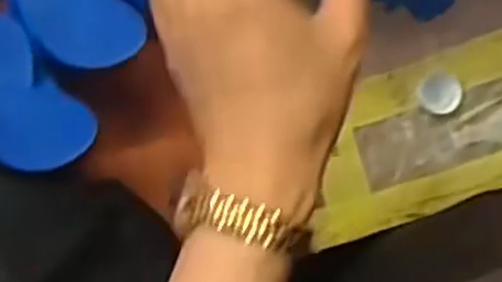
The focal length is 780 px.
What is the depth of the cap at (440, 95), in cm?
55.9
